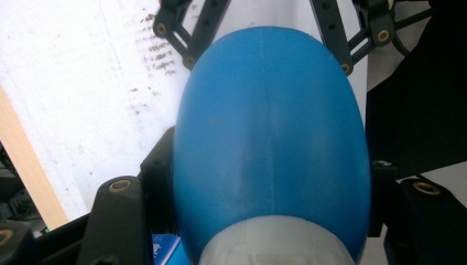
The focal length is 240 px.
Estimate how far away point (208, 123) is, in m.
0.069
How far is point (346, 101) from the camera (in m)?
0.071
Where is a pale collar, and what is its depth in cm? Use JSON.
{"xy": [275, 246], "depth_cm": 5.0}
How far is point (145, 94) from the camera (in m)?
0.317
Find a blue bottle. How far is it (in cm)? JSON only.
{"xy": [270, 133], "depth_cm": 6.5}
